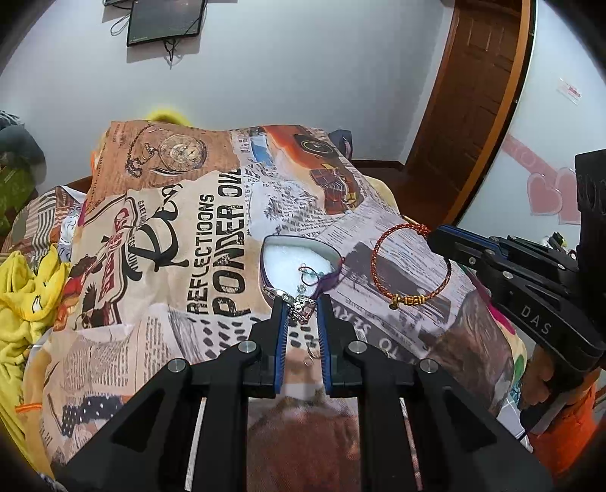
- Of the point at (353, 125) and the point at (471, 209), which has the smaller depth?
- The point at (471, 209) is nearer the lens.
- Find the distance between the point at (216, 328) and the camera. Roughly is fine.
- About 0.20m.
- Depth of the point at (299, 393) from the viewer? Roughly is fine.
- I'd say 0.17m.
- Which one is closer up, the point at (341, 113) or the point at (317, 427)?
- The point at (317, 427) is closer to the camera.
